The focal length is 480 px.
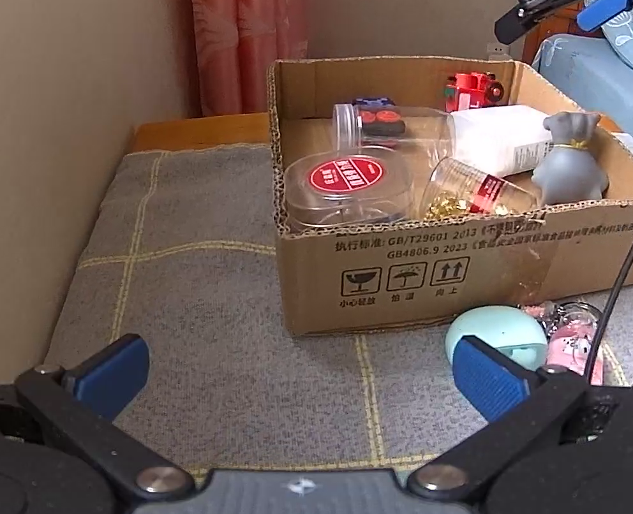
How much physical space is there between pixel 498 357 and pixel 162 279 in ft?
0.772

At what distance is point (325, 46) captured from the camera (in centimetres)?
134.3

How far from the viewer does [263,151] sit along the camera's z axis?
412mm

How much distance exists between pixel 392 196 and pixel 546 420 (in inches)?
7.65

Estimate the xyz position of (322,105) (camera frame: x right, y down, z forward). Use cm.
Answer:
(0.6, -14.2, 43.2)

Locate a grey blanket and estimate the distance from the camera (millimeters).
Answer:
[205,309], 281 millimeters

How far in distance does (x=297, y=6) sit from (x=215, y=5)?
16.46 inches

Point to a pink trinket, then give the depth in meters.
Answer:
[572,341], 0.232 meters

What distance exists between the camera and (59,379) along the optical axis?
3.79 inches

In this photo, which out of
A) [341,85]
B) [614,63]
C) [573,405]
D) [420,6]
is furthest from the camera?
[420,6]

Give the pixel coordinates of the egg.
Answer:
(498, 335)

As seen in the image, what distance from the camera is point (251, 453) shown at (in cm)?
21.8

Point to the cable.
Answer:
[632, 252]

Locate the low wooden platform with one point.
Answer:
[173, 131]

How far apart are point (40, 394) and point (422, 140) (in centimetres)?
38.7

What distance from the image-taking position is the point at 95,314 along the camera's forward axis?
0.915 feet

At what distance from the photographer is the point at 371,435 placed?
227 millimetres

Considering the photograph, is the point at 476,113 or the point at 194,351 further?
the point at 476,113

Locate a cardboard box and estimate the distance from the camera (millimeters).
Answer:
(434, 271), 244 millimeters

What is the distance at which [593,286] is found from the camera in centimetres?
27.9

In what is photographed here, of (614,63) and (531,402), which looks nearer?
(531,402)

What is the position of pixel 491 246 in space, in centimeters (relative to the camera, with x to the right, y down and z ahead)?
(9.2, -0.5, 23.8)

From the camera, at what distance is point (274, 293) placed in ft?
0.953
